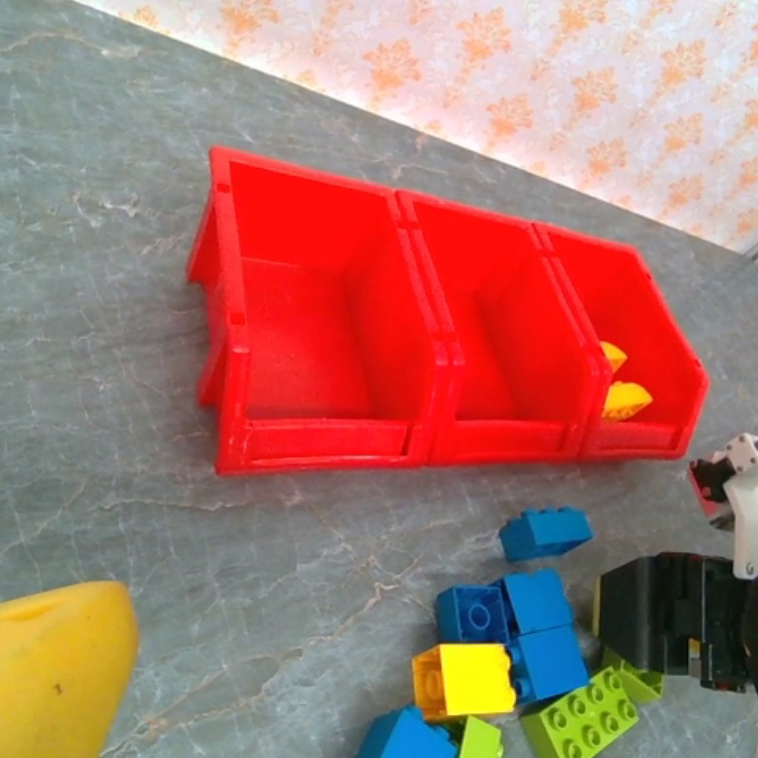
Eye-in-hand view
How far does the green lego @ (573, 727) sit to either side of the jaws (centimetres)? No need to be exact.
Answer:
Right: 7 centimetres.
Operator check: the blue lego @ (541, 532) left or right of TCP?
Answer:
Right.
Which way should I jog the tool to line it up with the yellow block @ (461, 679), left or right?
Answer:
Right.
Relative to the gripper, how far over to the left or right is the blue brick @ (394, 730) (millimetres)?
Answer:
Left: 17 millimetres.
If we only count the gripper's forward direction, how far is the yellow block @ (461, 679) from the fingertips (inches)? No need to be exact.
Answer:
5 inches.
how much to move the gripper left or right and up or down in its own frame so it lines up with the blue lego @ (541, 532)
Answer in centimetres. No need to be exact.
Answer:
Right: 6 centimetres and down: 18 centimetres.
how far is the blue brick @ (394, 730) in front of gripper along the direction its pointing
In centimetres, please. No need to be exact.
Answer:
11 centimetres.
